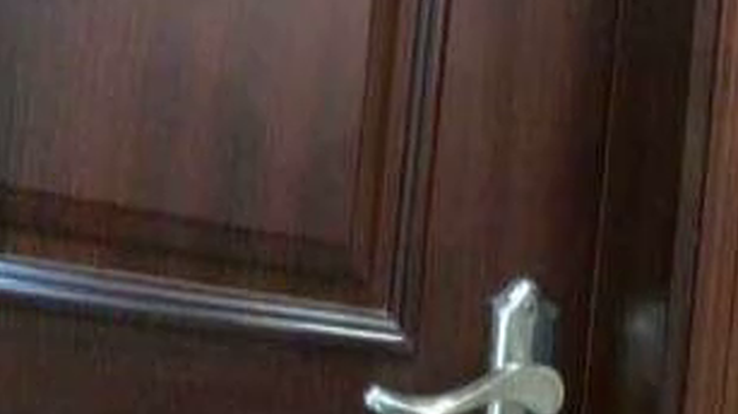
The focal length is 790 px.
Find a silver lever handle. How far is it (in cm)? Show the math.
Pixel: (534, 386)
Endpoints: (366, 397), (563, 389)
Apparent size = √((563 - 366)² + (397 - 389)²) = 197 px
True size ≈ 11.4 cm
Depth = focal length × true size / apparent size = 790 × 11.4 / 197 = 45.7 cm
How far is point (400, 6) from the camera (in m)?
0.480
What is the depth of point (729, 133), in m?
0.428
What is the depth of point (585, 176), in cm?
51.3
